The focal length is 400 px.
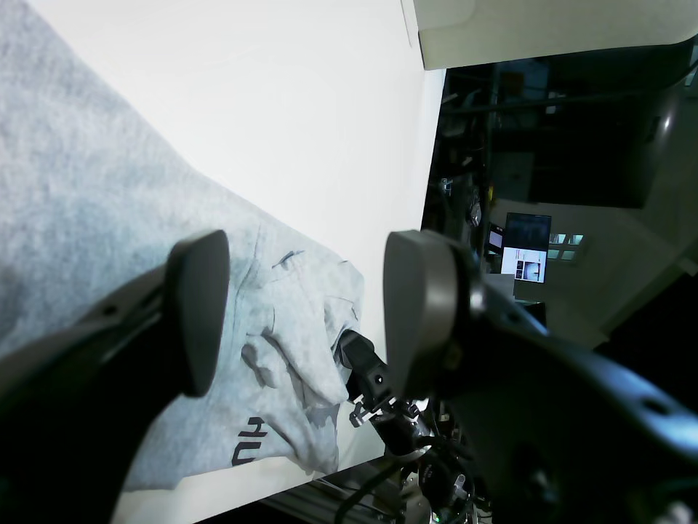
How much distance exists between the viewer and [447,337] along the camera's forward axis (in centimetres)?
8.5

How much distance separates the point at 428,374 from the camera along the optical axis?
0.089 metres

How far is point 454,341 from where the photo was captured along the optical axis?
0.086 metres

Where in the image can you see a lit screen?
(526, 247)

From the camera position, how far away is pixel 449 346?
0.282 feet

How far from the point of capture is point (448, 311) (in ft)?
0.276
